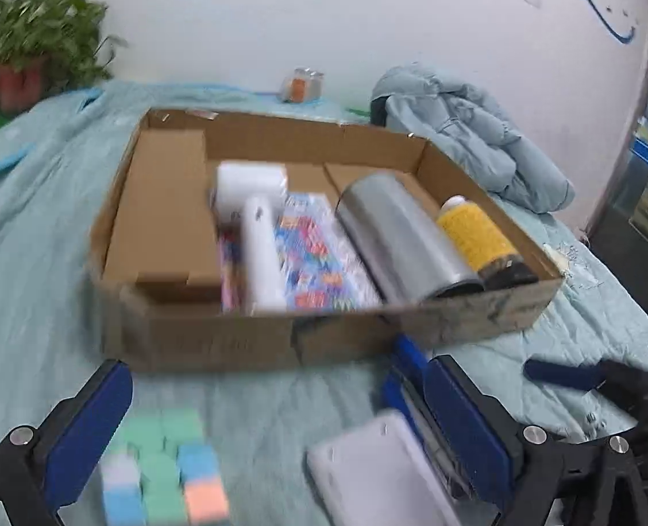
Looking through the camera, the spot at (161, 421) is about 14.2 cm away.
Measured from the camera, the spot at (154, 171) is 29.7 cm away.
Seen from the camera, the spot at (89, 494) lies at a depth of 13.4 cm.
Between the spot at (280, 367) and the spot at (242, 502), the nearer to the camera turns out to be the spot at (242, 502).
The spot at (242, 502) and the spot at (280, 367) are 9.8 cm apart.
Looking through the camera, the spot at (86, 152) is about 42.4 cm away.
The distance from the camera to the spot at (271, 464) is 18.8 cm.
